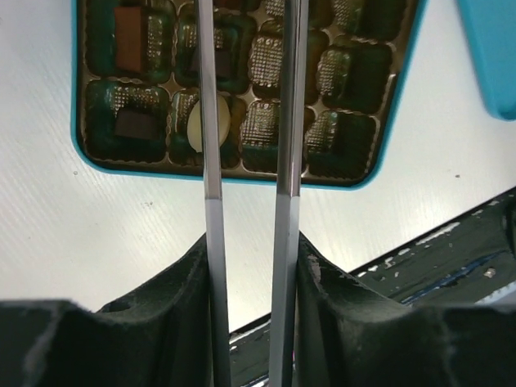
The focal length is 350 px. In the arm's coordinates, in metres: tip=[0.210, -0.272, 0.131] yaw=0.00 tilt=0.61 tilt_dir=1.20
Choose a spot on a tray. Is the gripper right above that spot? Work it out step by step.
Tray: at (361, 23)
Where the gripper would land: (215, 167)
Offset right in the picture ~ 0.083 m
Offset up in the picture ~ 0.093 m
Picture right, in the arm's axes = (cos(yaw), sin(yaw)) = (cos(0.00), sin(0.00)) = (1.000, 0.000)
Picture up, in the arm's axes = (-sin(yaw), cos(yaw)) = (0.000, 1.000)
Move = offset right * picture right + offset up * picture up = 0.083 * (1.000, 0.000) + 0.093 * (0.000, 1.000) = (0.083, 0.093) m
Target = tip + move = (0.210, -0.272) + (0.083, 0.093) = (0.293, -0.179) m
Distance to move = sqrt(0.083**2 + 0.093**2) = 0.125 m
Lined up (within 0.02 m)? 0.125 >= 0.02, so no
